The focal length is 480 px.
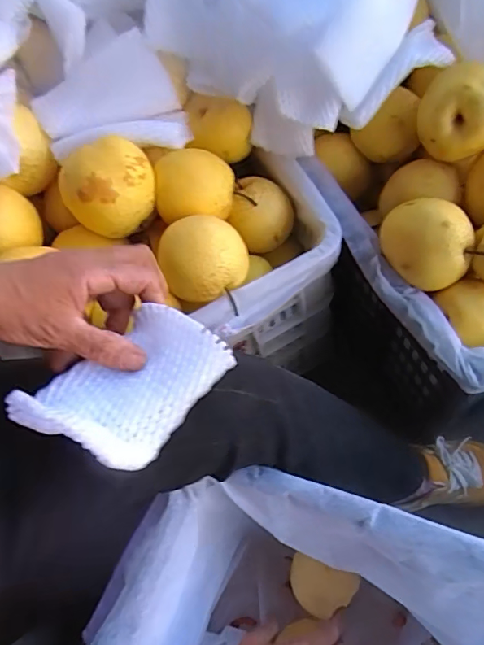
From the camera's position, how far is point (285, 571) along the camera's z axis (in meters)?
0.603

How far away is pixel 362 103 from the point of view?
0.491 metres

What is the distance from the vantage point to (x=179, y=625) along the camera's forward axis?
450 millimetres

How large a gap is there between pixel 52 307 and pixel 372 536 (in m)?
0.303

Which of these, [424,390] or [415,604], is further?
[424,390]

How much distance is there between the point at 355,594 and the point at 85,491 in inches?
13.71

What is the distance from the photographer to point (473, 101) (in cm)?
45.5

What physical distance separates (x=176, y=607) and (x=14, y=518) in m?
0.160

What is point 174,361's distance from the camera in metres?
0.326

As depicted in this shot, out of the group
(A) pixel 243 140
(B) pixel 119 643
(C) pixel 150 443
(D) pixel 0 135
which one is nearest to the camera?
(C) pixel 150 443

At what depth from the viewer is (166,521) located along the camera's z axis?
1.335 ft

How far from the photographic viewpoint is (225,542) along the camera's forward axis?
20.64 inches

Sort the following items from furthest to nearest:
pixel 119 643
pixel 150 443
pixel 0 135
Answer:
pixel 0 135 → pixel 119 643 → pixel 150 443

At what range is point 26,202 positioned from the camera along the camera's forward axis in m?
0.531

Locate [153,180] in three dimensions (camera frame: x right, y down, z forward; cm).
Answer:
(-8.1, -13.6, 50.2)

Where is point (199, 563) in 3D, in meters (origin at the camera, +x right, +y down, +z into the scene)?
(-0.038, 0.235, 0.465)

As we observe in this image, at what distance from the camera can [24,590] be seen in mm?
396

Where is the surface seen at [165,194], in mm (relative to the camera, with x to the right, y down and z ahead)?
(-70, -124, 505)

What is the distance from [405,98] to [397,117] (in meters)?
0.023

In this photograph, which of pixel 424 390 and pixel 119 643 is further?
pixel 424 390

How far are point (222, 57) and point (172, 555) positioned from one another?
0.485 metres

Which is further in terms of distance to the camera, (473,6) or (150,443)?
(473,6)

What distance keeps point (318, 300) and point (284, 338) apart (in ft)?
0.227
